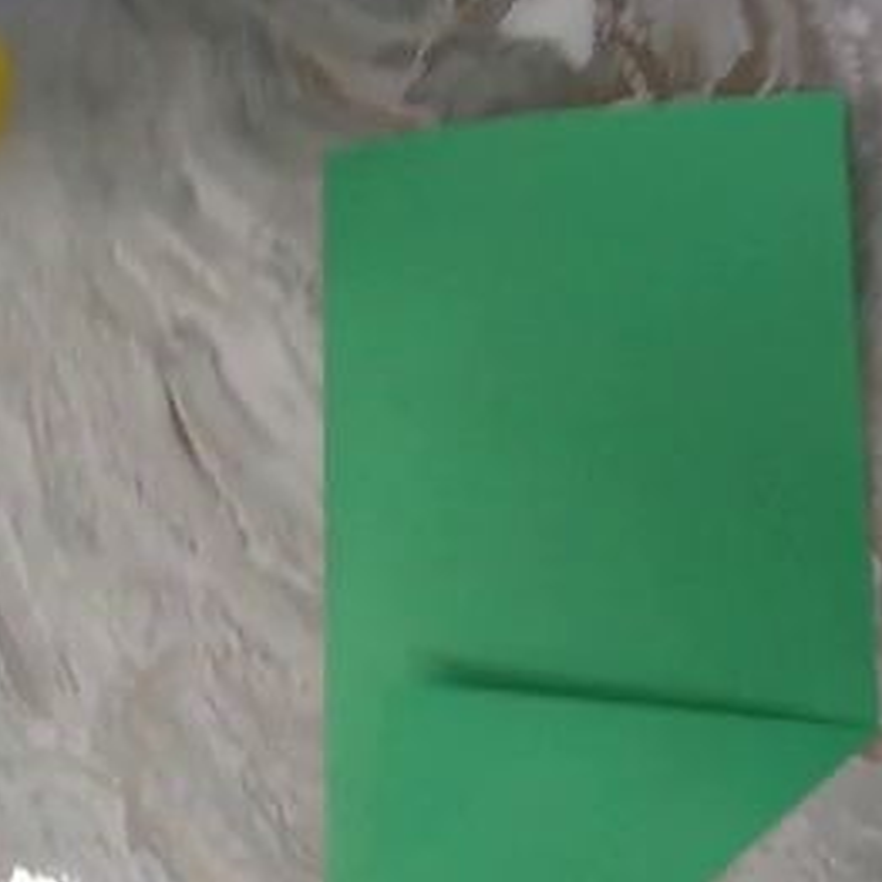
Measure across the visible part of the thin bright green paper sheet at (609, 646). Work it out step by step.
Real span ≈ 9.4 cm
Edge pixels: (328, 646), (870, 646)
Span in pixels = 870 - 328 = 542 px
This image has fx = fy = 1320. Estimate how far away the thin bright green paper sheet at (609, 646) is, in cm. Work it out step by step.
Depth = focal length × real span / span in pixels = 1320 × 9.4 / 542 = 22.9 cm
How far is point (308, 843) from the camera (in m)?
0.24
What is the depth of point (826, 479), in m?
0.22
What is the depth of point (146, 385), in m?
0.28
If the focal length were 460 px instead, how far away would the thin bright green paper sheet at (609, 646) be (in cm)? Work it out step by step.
Depth = focal length × real span / span in pixels = 460 × 9.4 / 542 = 8.0 cm
